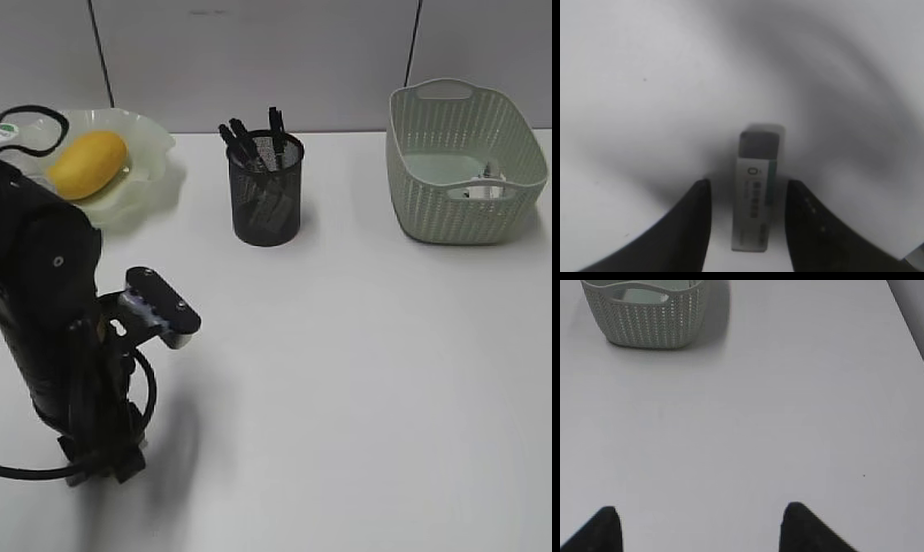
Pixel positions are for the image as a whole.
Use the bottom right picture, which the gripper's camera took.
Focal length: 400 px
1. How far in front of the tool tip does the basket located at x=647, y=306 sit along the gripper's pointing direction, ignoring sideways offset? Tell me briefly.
Something like 38.5 cm.
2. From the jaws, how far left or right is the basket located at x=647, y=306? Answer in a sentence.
It's 5.5 cm to the left.
